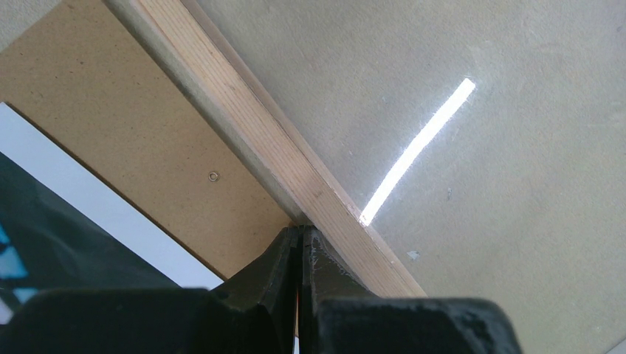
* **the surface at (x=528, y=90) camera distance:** 0.157 meters
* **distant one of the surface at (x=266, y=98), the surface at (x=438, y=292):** the surface at (x=438, y=292)
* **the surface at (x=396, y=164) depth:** 0.155 meters
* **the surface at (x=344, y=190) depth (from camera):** 0.154 meters
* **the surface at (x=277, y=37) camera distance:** 0.138 meters
